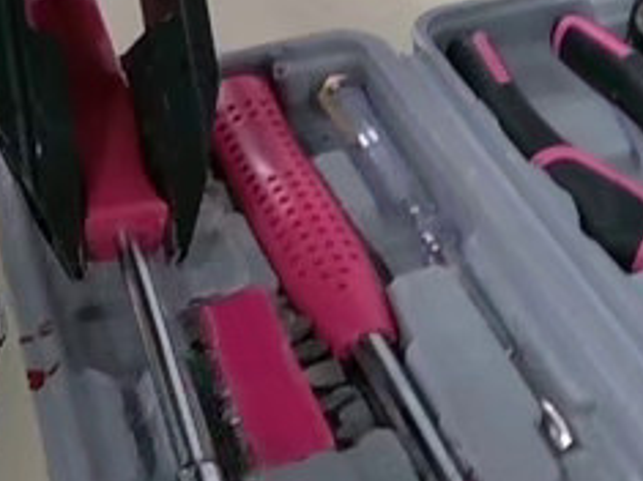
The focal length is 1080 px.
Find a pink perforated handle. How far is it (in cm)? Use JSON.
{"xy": [316, 255], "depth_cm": 25.0}
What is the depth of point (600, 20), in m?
0.329
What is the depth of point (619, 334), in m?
0.231
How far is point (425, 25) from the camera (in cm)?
31.5
